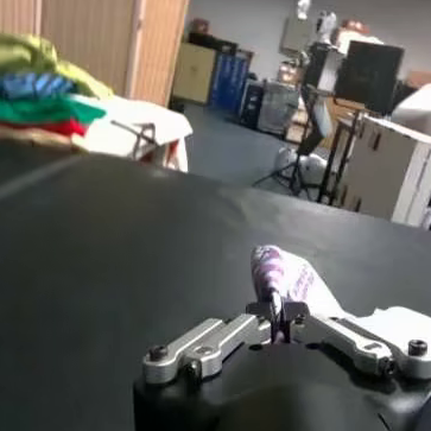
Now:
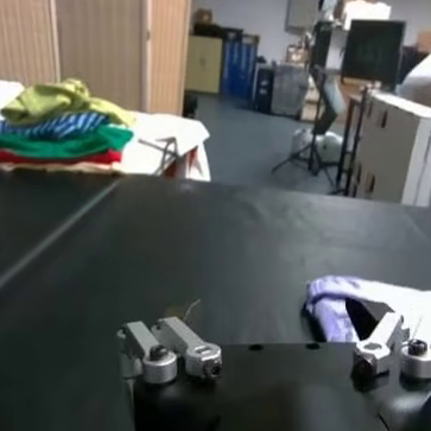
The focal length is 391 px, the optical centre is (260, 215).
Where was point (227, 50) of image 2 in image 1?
[219, 62]
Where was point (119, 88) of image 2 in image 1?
[102, 77]
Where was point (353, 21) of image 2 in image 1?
[352, 43]
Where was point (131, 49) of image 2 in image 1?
[120, 37]
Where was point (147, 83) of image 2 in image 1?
[133, 75]
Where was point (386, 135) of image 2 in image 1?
[378, 158]
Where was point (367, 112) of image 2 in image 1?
[358, 133]
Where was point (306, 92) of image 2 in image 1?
[294, 112]
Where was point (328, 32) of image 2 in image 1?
[324, 53]
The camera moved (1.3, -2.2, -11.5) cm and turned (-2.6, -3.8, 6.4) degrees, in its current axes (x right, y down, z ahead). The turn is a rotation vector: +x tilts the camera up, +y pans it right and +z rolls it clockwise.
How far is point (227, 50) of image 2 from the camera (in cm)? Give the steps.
Match in image 1: (219, 62)
Lens distortion: small
Corrected for the turn = (219, 62) rotated by (2.6, 3.8, -6.4) degrees = (227, 46)
Shift in y = 46 - 50 = -4 px, too small to triangulate
Depth: about 664.8 cm
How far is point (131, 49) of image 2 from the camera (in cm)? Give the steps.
Match in image 1: (120, 37)
Lens distortion: small
Corrected for the turn = (120, 37) rotated by (2.6, 3.8, -6.4) degrees = (126, 35)
Shift in y = 35 - 49 = -14 px
Pixels from centre = 35 - 215 = -180 px
Depth = (focal length * move down - pixels from centre * move ahead) / shift = (391 * (-2.2) - (-180) * (-11.5)) / (-14) = (-860.2 - 2070) / (-14) = -2930.2 / (-14) = 209.3 cm
